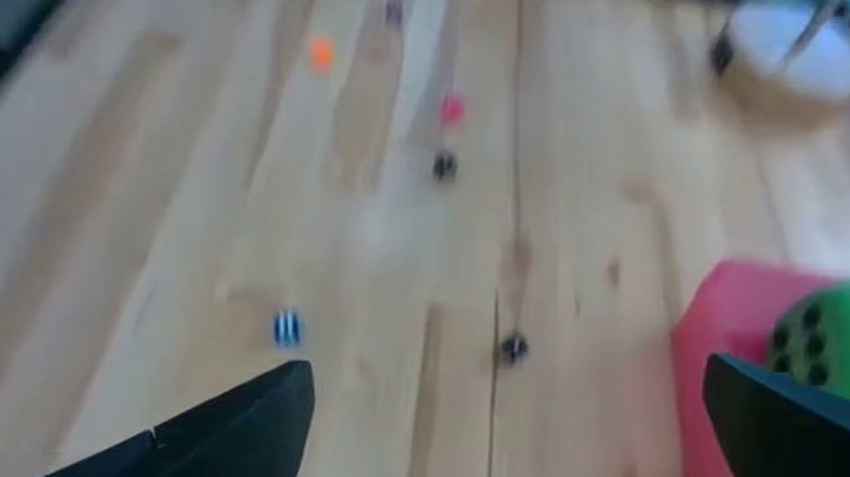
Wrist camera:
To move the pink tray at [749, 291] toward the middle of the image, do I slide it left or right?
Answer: Left.
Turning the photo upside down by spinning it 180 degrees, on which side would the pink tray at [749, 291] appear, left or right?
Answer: Left.
